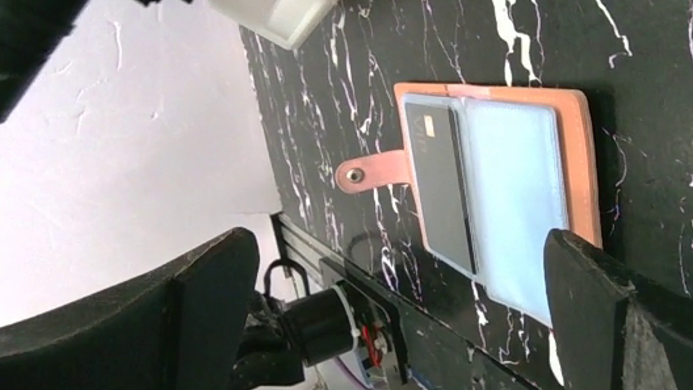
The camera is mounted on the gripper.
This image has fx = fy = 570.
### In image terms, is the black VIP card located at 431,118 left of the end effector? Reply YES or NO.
NO

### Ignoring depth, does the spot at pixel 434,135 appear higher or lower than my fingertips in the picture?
Higher

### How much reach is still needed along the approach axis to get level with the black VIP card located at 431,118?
About 12.2 cm

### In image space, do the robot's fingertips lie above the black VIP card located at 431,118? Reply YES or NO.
NO

